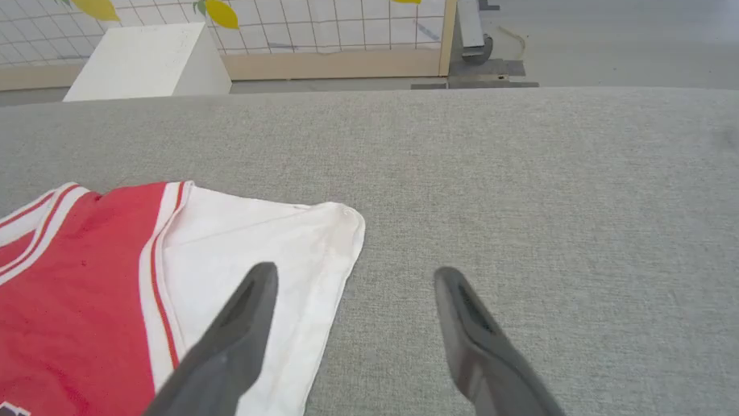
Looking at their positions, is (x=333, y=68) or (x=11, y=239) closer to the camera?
(x=11, y=239)

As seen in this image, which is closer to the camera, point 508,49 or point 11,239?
point 11,239

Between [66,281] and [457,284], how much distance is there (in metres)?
0.24

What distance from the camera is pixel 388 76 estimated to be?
33.73 inches

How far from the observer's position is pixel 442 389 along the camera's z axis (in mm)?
184

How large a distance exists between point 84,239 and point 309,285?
154mm

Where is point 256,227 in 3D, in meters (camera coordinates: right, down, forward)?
(-0.069, 0.012, 0.242)

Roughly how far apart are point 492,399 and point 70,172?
329 mm

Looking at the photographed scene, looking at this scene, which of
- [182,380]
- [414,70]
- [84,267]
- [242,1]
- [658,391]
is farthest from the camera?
[414,70]

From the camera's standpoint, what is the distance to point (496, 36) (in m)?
0.89

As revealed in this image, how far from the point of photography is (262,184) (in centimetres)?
26.3

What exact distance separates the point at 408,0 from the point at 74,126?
58.9cm

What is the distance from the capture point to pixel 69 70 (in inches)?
34.87

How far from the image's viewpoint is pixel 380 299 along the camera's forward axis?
0.21 meters

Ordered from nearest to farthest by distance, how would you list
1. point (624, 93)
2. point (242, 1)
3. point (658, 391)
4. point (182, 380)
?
1. point (182, 380)
2. point (658, 391)
3. point (624, 93)
4. point (242, 1)

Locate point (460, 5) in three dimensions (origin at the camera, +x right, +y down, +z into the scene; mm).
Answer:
(187, -415, 859)

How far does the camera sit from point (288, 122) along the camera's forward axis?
30.6 cm

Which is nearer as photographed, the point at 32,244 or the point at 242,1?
the point at 32,244

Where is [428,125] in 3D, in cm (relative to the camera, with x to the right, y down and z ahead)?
(4.2, -5.8, 29.3)

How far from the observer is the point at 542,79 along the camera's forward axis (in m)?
0.83

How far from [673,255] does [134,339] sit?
29.5cm

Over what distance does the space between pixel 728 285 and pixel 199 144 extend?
0.34 metres

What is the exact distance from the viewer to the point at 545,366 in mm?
189
